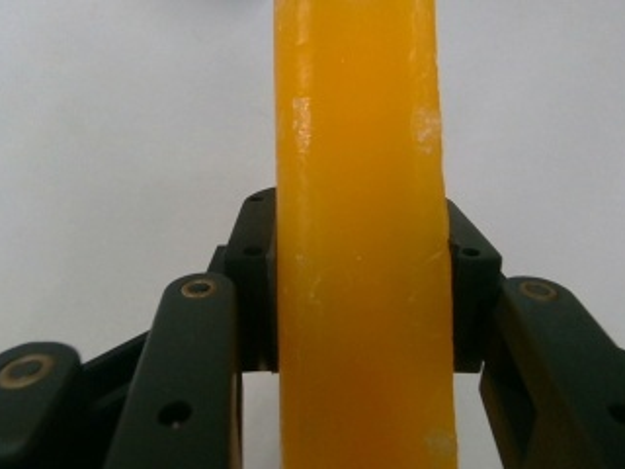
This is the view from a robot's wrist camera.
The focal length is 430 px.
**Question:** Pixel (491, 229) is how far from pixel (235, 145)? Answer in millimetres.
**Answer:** approx. 123 millimetres

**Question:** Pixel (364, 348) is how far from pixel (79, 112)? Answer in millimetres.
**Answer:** approx. 179 millimetres

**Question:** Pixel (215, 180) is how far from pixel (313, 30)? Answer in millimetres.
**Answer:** approx. 118 millimetres

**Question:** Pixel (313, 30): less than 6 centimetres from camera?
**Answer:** no

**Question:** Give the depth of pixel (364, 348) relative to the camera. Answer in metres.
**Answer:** approx. 0.077 metres

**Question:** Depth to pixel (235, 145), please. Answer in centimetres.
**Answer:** approx. 19.2 centimetres

